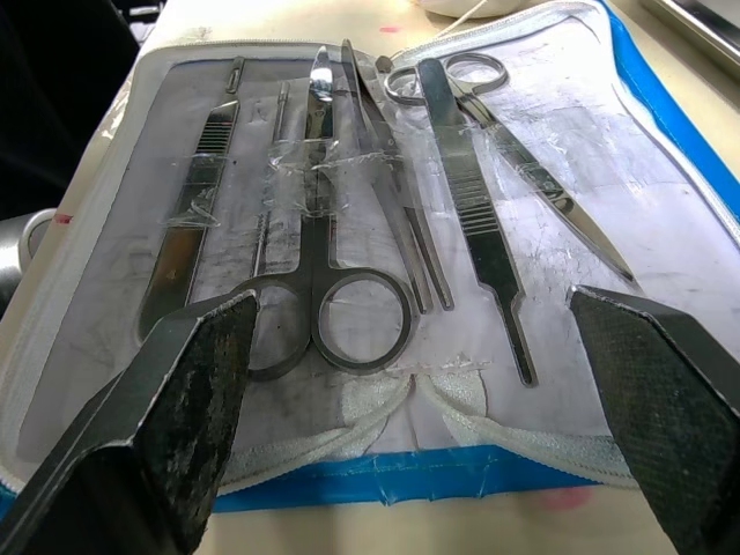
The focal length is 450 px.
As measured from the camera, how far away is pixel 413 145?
13.7cm

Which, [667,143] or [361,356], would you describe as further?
[667,143]

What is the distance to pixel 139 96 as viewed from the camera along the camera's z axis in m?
0.169

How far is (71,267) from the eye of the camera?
11.5 centimetres

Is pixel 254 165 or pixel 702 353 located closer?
pixel 702 353

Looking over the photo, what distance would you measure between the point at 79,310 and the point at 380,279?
73mm

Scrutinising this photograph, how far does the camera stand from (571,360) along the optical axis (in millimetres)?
98

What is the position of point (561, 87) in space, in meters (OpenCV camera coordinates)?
(0.067, -0.065, 0.156)

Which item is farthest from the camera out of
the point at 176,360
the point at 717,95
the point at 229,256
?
the point at 717,95

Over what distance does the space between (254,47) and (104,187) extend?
92mm

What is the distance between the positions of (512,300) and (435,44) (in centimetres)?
11.8

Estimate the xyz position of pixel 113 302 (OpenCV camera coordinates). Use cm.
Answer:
(-6.3, 0.7, 11.2)

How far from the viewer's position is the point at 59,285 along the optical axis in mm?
111

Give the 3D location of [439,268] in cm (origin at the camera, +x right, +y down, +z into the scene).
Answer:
(1.8, -0.2, 11.4)

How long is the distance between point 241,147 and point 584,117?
11.5 centimetres

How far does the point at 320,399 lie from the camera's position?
9.6cm

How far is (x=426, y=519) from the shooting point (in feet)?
0.275

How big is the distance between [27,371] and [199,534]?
0.058m

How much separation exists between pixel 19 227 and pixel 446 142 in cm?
28.2

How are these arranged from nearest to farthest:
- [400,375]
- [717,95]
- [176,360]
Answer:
[176,360] → [400,375] → [717,95]

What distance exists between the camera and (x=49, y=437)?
8.7 cm

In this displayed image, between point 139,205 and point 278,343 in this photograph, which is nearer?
point 278,343

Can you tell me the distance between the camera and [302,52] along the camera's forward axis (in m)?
0.185
